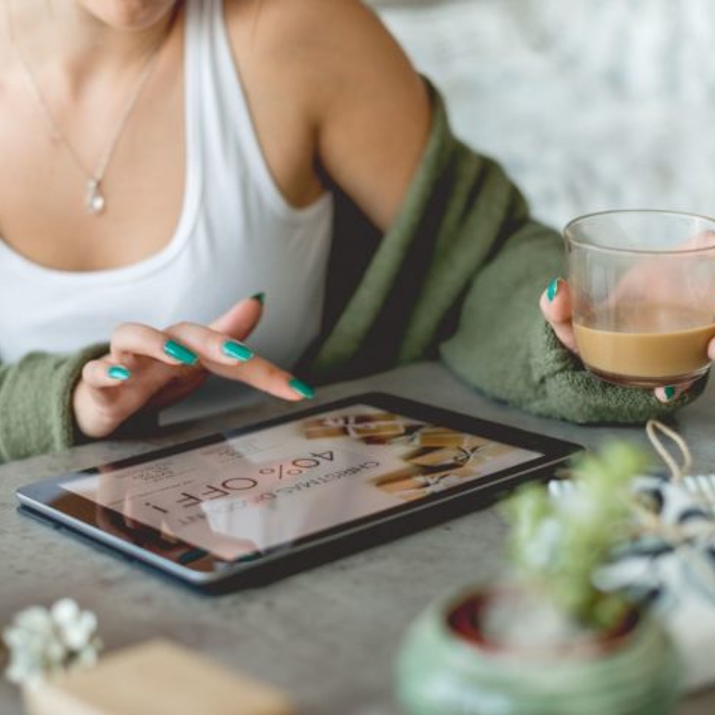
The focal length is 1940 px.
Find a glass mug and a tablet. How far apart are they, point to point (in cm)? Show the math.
Glass mug: at (657, 289), depth ≈ 99.7 cm
Tablet: at (294, 487), depth ≈ 96.0 cm
Difference in the image plane ≈ 21.1 cm
Depth difference = 99.7 - 96.0 = 3.7 cm
Straight-line distance = √(difference in the image plane² + depth difference²) = √(21.1² + 3.7²) = 21.4 cm
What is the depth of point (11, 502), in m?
0.987
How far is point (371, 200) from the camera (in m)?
1.311
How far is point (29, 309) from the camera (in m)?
1.263
